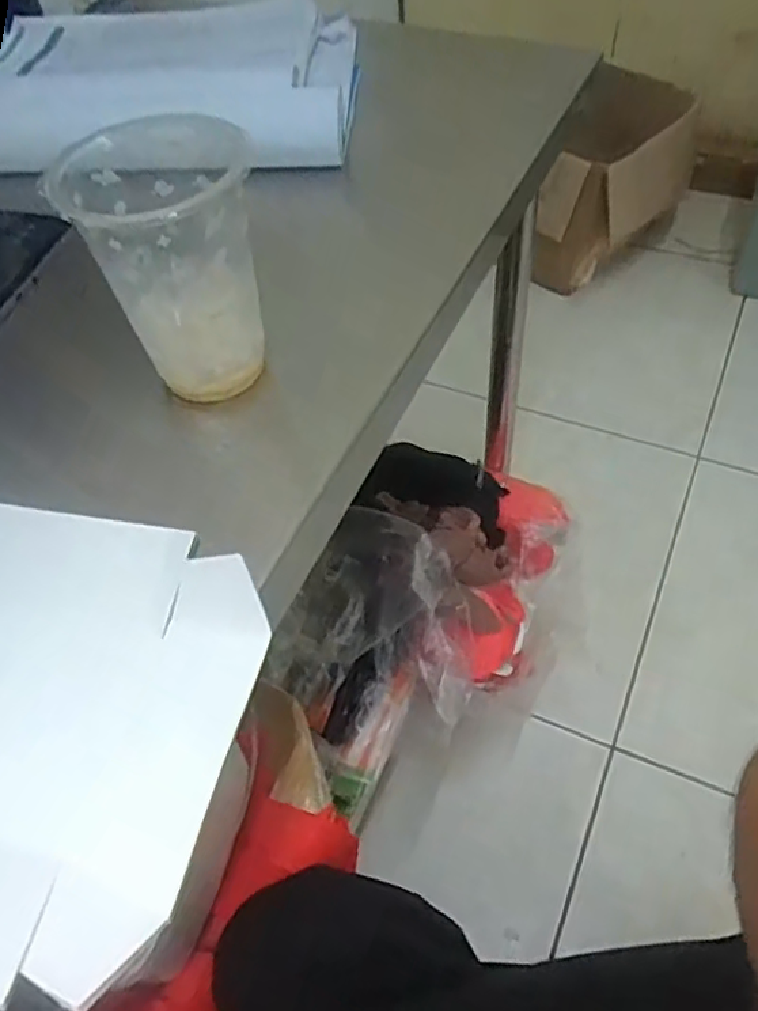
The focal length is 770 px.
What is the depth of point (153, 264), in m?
0.358
